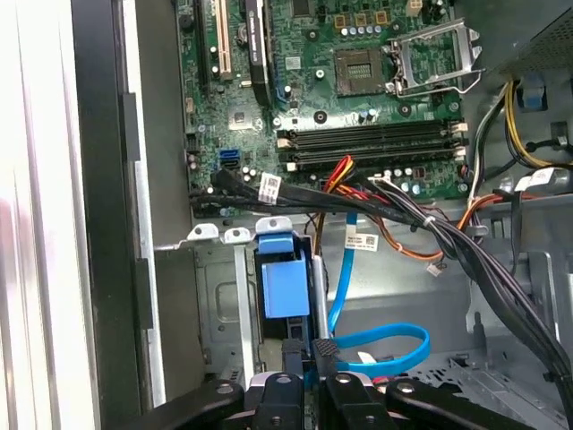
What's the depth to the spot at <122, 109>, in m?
It's about 0.160 m away.
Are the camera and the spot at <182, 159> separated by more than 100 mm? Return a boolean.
true
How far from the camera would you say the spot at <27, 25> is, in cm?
About 33.8 cm.
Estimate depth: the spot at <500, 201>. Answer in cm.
About 27.2 cm from the camera.
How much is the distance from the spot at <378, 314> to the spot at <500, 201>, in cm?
Looks like 14.0 cm.
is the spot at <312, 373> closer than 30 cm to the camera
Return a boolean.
true
